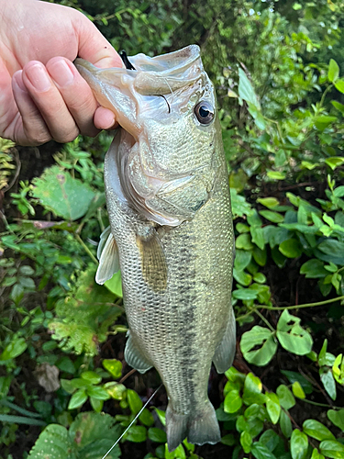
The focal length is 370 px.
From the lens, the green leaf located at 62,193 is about 0.40 metres away.
